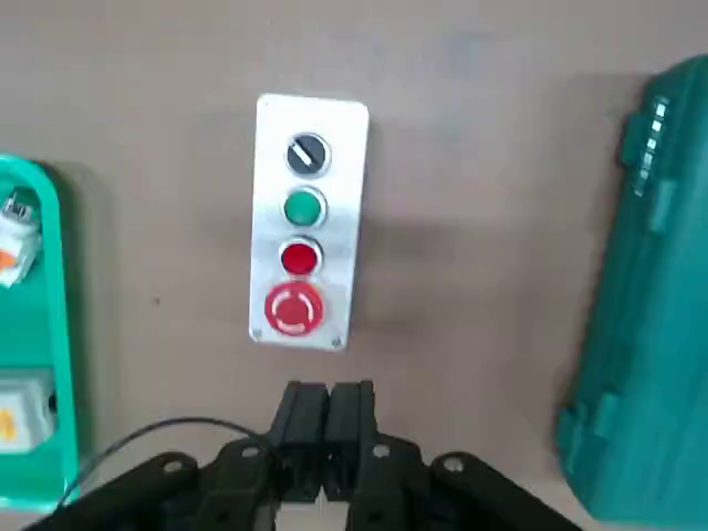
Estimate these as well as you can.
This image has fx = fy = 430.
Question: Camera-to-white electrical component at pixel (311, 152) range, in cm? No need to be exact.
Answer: 26

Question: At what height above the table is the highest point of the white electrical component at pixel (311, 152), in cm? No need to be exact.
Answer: 9

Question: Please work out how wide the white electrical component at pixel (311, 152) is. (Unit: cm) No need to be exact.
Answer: 7

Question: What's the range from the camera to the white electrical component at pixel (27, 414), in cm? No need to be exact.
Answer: 36

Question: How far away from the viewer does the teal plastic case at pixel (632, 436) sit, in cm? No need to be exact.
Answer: 31

